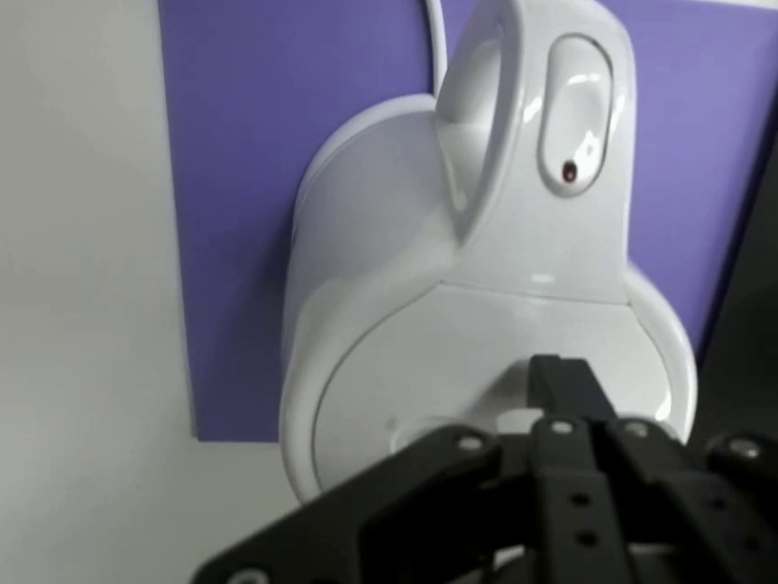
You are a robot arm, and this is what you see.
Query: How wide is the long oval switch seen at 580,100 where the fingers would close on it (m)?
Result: 0.016 m.
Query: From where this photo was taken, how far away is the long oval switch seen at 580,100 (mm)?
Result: 156 mm.
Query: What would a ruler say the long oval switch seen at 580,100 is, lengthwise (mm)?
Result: 38 mm.
